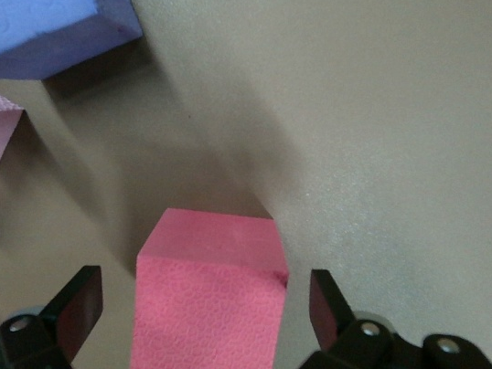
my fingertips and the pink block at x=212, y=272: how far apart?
About 30 millimetres straight-line.
